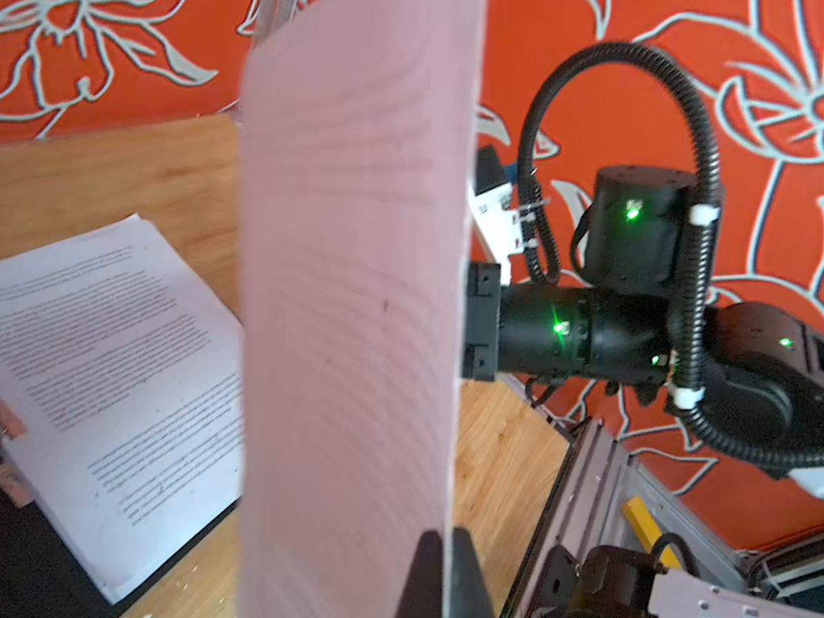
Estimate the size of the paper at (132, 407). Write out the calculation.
True span ~ 30.6 cm
Edges: (18, 256), (215, 517)
Apparent span = sqrt((215 - 18)**2 + (517 - 256)**2) = 327 px
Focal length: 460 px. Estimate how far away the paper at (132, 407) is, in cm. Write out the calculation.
Distance = focal length * true span / apparent span = 460 * 30.6 / 327 = 43.0 cm
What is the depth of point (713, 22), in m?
0.459
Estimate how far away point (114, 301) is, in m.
0.464
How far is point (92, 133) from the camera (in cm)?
58.7
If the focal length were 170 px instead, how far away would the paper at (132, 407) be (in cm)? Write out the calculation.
Distance = focal length * true span / apparent span = 170 * 30.6 / 327 = 15.9 cm
